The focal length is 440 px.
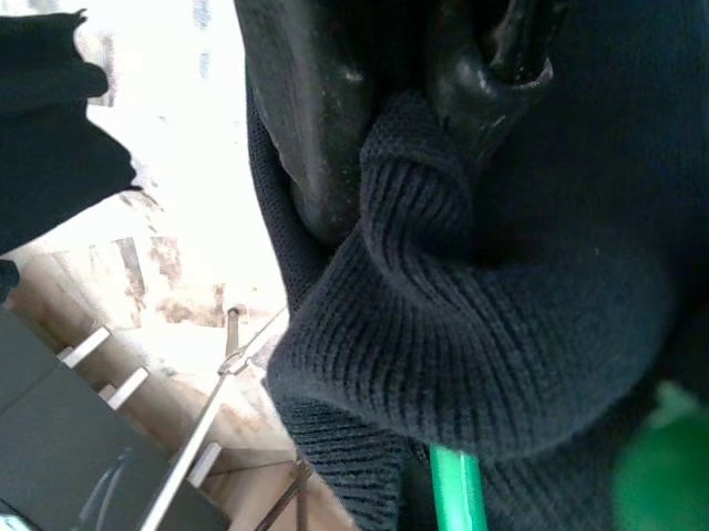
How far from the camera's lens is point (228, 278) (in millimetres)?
1132

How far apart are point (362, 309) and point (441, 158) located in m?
0.022

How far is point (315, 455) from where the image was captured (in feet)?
0.234

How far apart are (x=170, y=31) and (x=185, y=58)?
0.052m

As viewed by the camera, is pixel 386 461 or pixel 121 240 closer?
pixel 386 461

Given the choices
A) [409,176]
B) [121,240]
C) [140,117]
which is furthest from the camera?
[121,240]

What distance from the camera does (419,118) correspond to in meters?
0.056

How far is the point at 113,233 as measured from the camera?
3.816 feet

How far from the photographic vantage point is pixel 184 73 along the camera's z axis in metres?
0.877

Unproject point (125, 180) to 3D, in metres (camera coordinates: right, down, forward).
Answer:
(-0.477, -0.195, 0.913)

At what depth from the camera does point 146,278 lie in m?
1.222

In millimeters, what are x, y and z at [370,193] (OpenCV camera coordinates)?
(2, -10, 56)

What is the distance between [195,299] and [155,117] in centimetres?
48.5

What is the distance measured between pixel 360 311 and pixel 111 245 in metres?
1.311

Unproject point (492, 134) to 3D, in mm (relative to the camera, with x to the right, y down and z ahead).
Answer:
(19, -19, 59)

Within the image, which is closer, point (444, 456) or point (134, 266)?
point (444, 456)

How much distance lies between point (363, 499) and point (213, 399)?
81.8 centimetres

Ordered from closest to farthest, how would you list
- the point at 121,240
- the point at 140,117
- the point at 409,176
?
the point at 409,176 → the point at 140,117 → the point at 121,240

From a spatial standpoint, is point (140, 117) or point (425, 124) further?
point (140, 117)

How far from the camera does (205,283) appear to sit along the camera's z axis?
3.829 feet

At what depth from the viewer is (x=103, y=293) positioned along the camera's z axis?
1.311 metres

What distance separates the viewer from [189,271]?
3.807 feet
